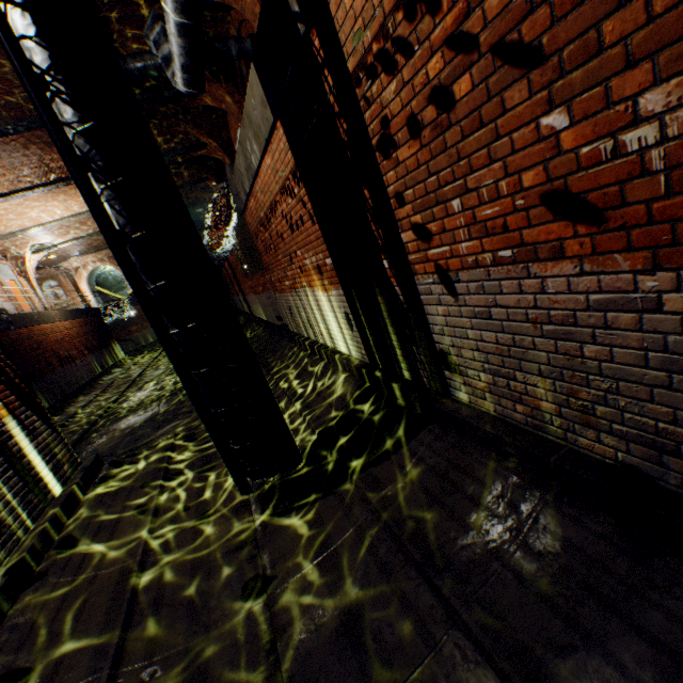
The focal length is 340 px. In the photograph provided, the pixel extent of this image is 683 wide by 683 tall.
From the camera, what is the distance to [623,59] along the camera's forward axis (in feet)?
4.19

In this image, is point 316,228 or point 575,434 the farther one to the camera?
point 316,228

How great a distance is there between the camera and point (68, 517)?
4555 millimetres

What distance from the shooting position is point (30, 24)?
9.58 feet

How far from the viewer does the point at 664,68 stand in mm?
1194

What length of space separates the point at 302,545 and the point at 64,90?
189 inches

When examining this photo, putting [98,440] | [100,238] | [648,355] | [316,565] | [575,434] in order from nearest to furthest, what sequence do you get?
1. [648,355]
2. [575,434]
3. [316,565]
4. [98,440]
5. [100,238]

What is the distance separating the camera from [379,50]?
7.73ft

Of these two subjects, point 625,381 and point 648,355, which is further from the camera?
point 625,381

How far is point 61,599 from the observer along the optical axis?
11.0 ft

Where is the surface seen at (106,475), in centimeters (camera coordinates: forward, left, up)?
(562, 388, -221)

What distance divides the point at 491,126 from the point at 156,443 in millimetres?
7628

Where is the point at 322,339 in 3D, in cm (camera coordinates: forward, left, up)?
(741, 41, 3)

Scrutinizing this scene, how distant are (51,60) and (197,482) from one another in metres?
5.24

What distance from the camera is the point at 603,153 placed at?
146 centimetres

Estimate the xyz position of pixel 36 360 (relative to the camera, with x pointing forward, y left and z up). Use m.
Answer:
(15.47, 13.80, -0.85)

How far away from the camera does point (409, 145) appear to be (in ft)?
8.16

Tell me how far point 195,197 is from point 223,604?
2716 centimetres

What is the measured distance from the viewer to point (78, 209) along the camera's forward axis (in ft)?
61.8

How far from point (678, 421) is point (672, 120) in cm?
132

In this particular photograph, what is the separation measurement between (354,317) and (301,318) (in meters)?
3.62

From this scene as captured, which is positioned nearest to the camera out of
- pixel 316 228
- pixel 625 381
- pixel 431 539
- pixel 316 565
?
pixel 625 381

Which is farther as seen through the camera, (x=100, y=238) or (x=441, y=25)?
(x=100, y=238)
